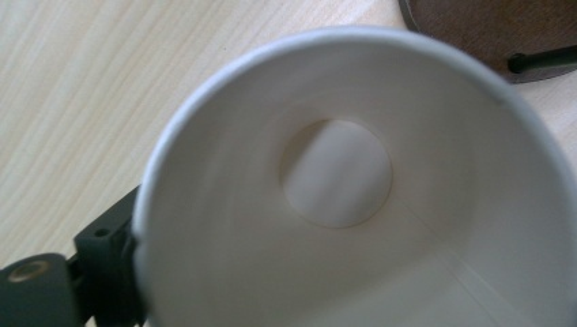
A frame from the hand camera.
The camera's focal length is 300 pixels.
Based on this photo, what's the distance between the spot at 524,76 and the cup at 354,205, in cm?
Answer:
9.8 centimetres.
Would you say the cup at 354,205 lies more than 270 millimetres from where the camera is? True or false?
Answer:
False.
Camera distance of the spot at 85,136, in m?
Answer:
0.177 metres.
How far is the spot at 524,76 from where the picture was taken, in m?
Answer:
0.133 metres.
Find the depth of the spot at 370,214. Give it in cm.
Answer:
15.8 centimetres.
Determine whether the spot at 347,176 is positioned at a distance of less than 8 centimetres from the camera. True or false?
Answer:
False.
